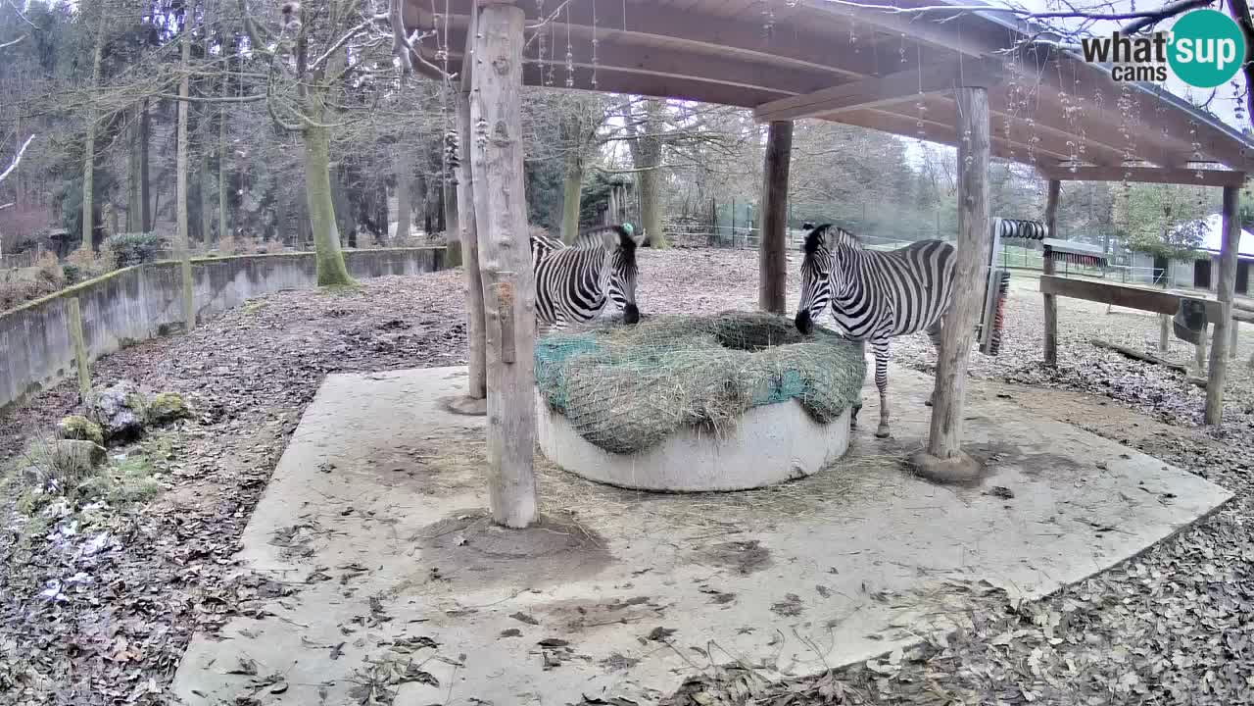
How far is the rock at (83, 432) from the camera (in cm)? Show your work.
Edge pixels: (57, 425), (103, 434)
Real size ≈ 35.9 cm
Size in the image = √((103 - 57)² + (434 - 425)²) = 47 px
Focal length ≈ 820 px
Depth = focal length × real size / size in the image = 820 × 35.9 / 47 = 626.3 cm
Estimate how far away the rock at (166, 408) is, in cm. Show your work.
Edge pixels: (146, 408), (189, 409)
Real size ≈ 39.1 cm
Size in the image = √((189 - 146)² + (409 - 408)²) = 43 px
Depth = focal length × real size / size in the image = 820 × 39.1 / 43 = 745.6 cm
